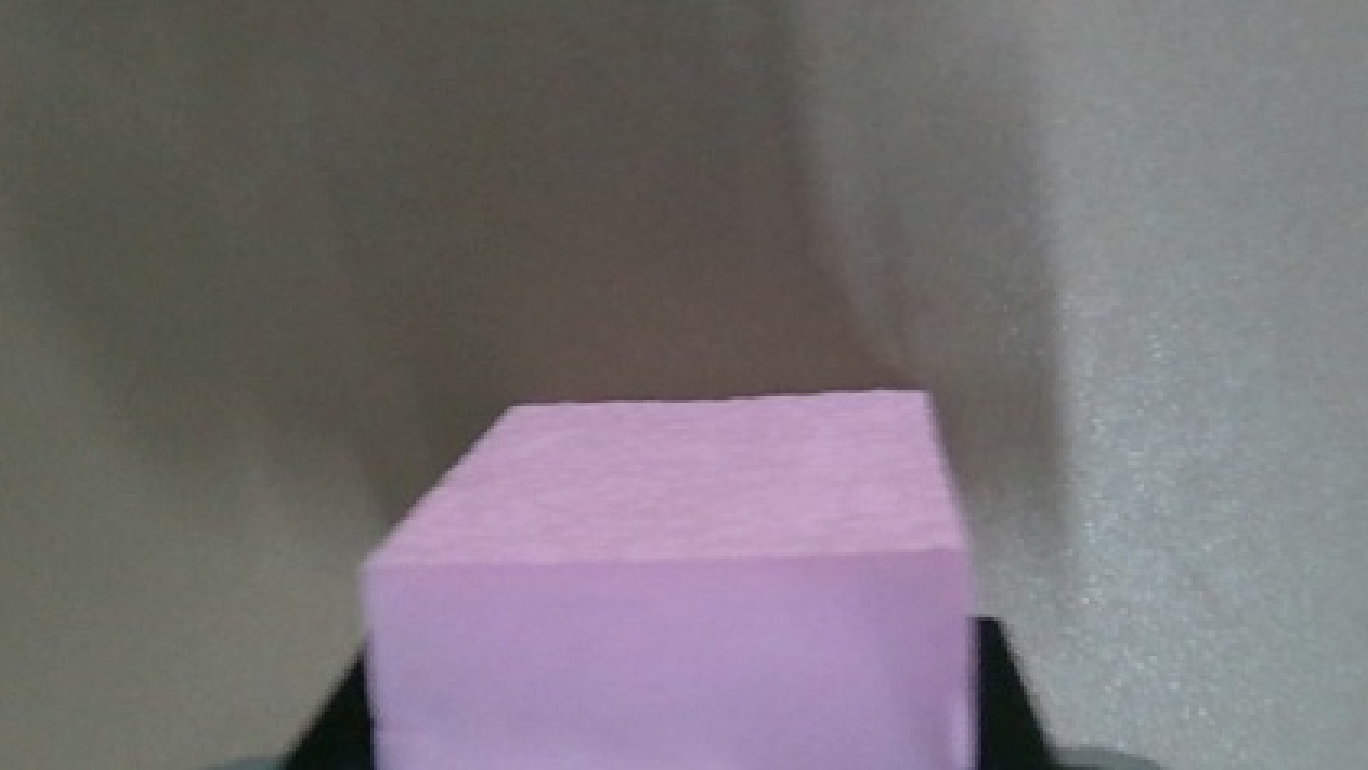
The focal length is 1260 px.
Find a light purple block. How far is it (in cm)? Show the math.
Location: (671, 625)
Endpoints: (374, 699), (968, 684)
Apparent size = √((968 − 374)² + (699 − 684)²) = 594 px
Actual size ≈ 5.7 cm
Distance = focal length × actual size ÷ apparent size = 1260 × 5.7 ÷ 594 = 12.1 cm
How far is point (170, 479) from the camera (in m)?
0.180
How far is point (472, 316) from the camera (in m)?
0.176
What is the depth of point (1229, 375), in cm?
17.2
